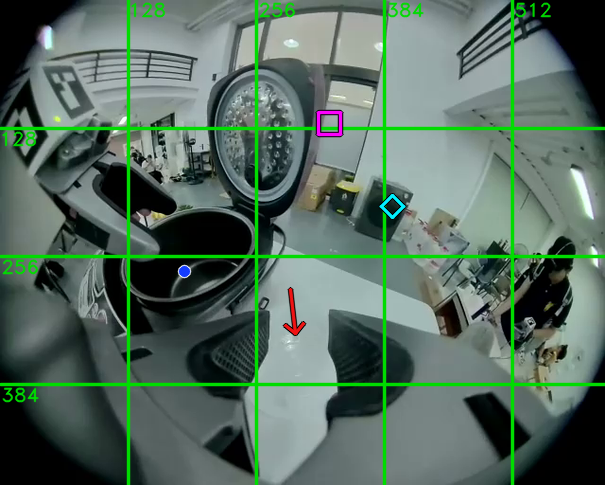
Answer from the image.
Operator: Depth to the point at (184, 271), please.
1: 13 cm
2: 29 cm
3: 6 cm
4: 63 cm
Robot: 2
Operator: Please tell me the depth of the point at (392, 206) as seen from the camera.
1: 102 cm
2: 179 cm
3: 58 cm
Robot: 2
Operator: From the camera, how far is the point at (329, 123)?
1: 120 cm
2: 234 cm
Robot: 2
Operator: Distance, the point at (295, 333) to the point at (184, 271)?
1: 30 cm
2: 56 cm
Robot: 1
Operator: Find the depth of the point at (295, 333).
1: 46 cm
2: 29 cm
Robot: 2
